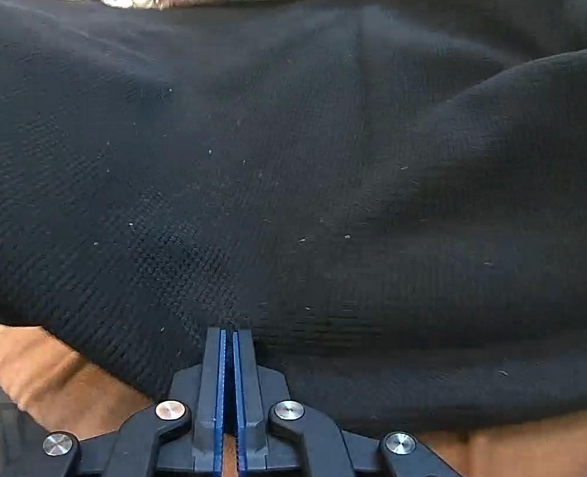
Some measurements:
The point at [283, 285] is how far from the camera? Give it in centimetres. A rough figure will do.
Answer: 14 cm
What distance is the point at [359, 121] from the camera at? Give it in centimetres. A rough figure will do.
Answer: 17 cm
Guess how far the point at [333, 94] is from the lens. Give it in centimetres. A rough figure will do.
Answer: 18 cm
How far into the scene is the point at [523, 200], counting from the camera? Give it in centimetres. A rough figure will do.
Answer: 13 cm
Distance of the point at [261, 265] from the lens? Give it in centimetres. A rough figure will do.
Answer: 14 cm
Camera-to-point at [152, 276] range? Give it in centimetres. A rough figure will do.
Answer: 13 cm
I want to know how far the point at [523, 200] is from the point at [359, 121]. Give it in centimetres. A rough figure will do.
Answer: 8 cm
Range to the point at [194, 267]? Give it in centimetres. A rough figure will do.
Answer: 14 cm
